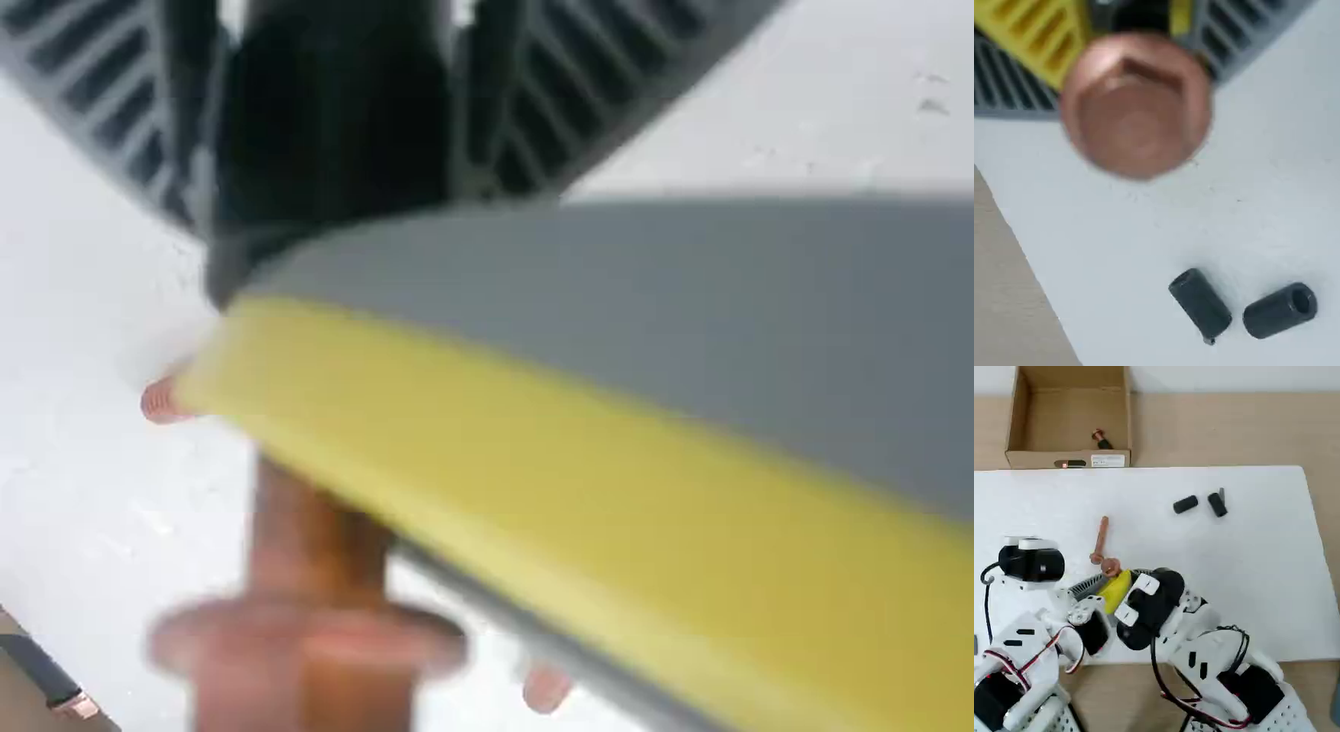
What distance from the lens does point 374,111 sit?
3.14 inches

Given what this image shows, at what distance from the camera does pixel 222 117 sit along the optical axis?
0.083 m

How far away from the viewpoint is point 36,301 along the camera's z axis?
1.054ft
